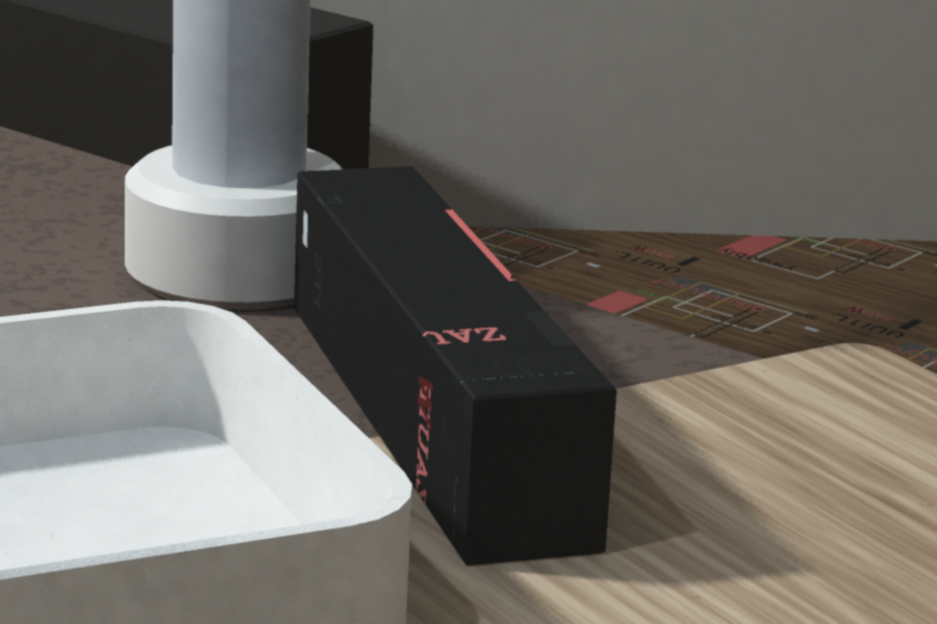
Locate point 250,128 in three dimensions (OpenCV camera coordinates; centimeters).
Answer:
(-6.5, -5.5, 78.5)

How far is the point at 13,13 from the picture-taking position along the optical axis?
284.7cm

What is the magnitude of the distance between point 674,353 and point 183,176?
0.517 ft

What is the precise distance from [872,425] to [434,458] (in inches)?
5.59

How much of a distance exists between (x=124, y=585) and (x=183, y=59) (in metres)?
0.273

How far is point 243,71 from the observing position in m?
0.779

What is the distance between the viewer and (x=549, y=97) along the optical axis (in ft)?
10.768

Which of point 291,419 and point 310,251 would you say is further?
point 310,251

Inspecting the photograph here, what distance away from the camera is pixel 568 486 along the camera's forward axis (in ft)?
2.082

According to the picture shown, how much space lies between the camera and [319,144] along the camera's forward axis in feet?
9.198

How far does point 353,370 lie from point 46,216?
18.2 cm

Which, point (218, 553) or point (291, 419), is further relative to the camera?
point (291, 419)

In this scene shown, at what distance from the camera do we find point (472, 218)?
3334mm

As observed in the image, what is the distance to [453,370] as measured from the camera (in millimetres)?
635

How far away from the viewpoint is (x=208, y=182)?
2.599ft

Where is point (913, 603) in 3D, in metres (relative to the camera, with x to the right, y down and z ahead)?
(0.106, 0.069, 0.627)

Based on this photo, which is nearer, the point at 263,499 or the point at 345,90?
the point at 263,499
